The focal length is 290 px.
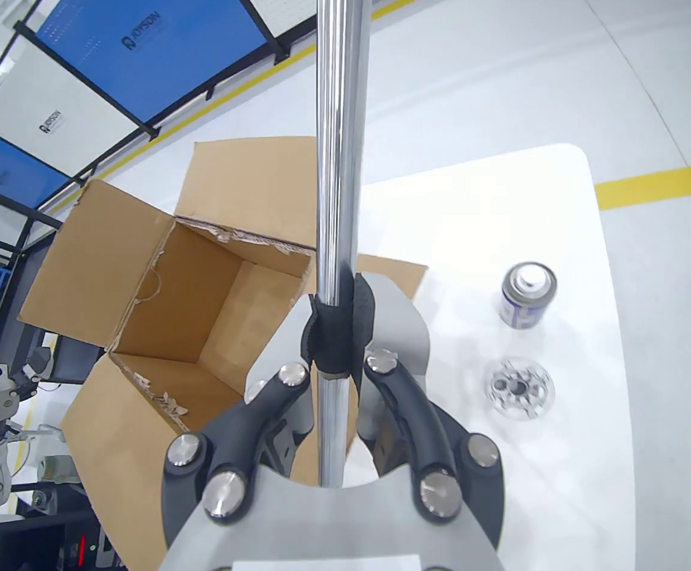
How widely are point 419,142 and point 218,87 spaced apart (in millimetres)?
1913

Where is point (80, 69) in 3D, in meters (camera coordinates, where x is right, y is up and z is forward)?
(-1.920, 1.559, 1.929)

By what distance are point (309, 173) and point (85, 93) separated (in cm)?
296.5

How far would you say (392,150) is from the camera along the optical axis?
1.326 metres

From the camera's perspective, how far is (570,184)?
364 mm

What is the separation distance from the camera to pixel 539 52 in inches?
46.37

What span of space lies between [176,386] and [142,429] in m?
0.087

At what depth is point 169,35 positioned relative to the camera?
183.3 centimetres

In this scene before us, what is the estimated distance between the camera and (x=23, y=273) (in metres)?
0.793

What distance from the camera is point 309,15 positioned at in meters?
1.805

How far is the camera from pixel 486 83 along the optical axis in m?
1.246

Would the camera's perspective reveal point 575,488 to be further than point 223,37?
No

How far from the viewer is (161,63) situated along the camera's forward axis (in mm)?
2001

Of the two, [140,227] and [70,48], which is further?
[70,48]

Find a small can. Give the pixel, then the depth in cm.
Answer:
[528,294], 26.0 cm

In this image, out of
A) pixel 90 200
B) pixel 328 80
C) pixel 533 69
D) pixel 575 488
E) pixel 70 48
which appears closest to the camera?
pixel 328 80

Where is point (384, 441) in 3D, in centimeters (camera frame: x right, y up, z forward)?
(1.1, -4.4, 8.1)

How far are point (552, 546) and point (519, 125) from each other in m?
1.279

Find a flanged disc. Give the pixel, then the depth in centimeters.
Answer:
(518,385), 27.3 centimeters

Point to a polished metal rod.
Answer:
[337, 143]
